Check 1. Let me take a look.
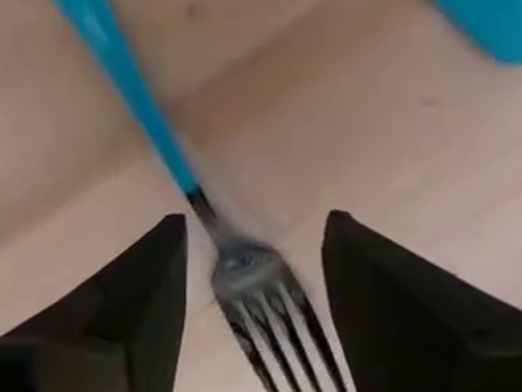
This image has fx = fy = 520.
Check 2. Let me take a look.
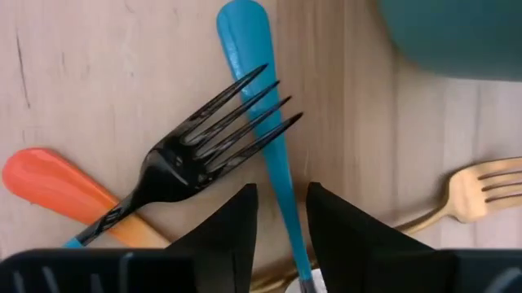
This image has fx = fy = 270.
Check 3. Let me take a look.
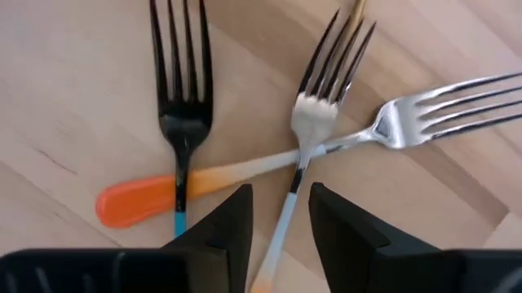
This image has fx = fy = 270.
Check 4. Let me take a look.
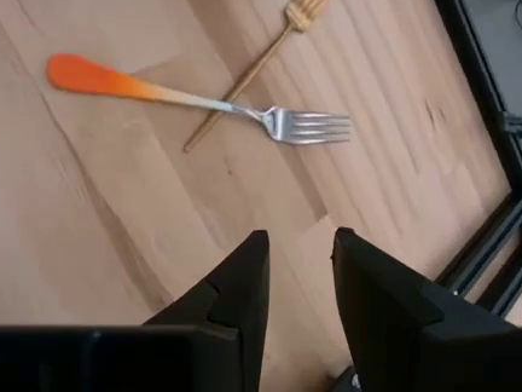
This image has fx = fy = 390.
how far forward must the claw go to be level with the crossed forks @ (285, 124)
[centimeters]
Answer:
19.3
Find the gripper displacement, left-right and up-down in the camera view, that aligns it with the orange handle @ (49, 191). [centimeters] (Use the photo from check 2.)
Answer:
left 8.9 and up 0.6
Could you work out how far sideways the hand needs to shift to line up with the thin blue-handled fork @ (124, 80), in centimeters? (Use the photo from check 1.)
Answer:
left 3.0
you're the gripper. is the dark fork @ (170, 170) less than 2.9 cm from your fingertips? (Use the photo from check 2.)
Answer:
No.
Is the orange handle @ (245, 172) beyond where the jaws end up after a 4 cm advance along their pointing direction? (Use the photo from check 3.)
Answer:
No.
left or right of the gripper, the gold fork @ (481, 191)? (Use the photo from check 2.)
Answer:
right
